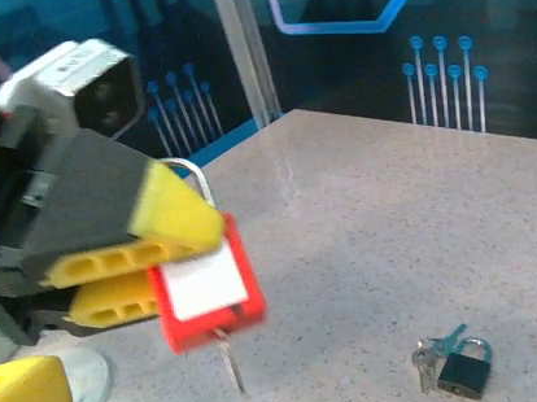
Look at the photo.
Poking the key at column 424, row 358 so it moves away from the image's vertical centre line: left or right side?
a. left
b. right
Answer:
a
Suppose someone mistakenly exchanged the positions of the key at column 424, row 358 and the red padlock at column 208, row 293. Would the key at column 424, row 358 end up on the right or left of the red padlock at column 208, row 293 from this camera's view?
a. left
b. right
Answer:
a
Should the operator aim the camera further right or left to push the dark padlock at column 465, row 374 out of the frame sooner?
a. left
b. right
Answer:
a
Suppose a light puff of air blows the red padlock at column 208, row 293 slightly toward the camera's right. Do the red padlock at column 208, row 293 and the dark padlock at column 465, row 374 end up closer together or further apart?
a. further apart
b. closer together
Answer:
b
